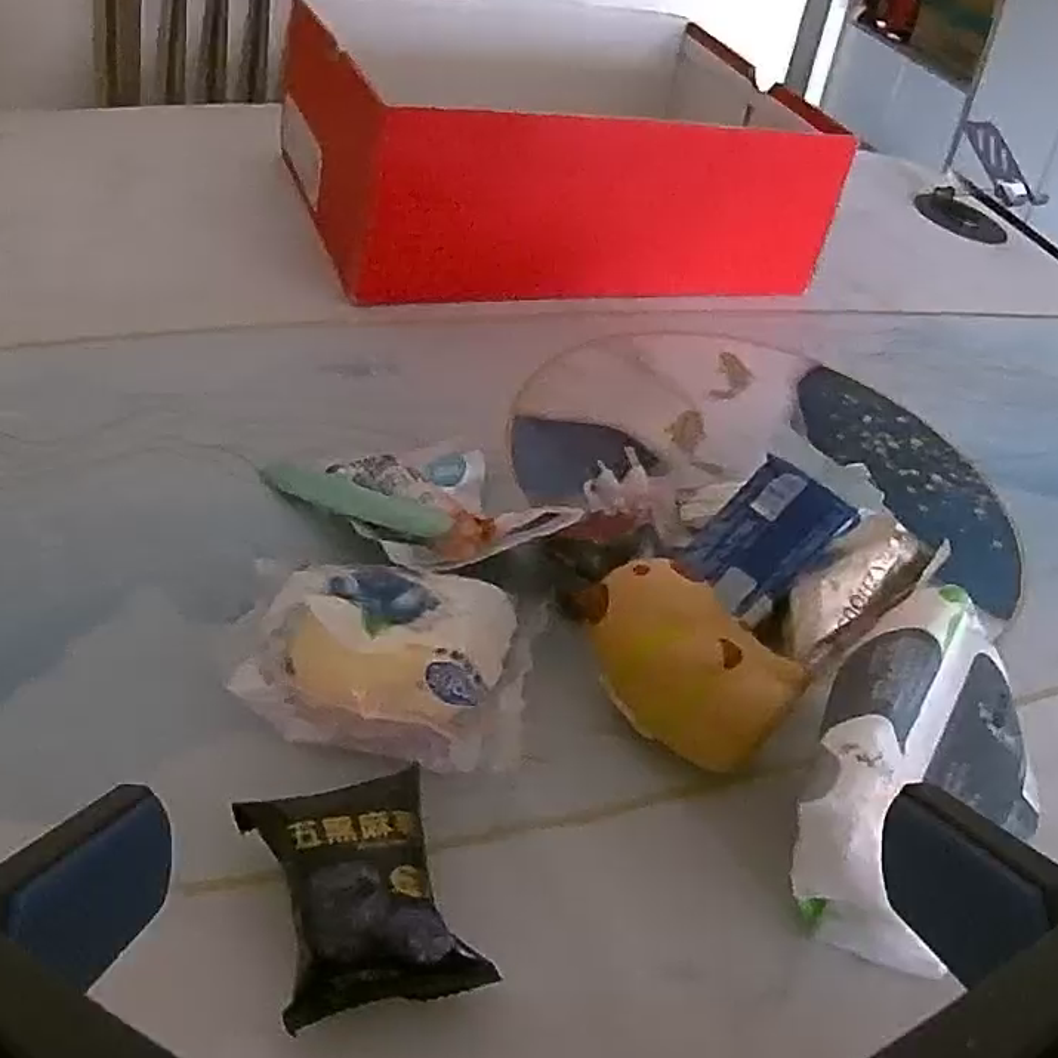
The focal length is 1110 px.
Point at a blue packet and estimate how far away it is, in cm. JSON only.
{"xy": [767, 530], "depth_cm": 39.2}
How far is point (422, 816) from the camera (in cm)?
32.8
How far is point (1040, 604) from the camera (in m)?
0.465
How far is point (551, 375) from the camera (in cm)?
53.0
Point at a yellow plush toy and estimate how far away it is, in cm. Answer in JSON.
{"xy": [688, 663], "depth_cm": 33.6}
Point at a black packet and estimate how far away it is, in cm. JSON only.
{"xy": [370, 916], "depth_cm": 26.6}
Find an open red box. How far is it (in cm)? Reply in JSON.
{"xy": [568, 169], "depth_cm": 52.8}
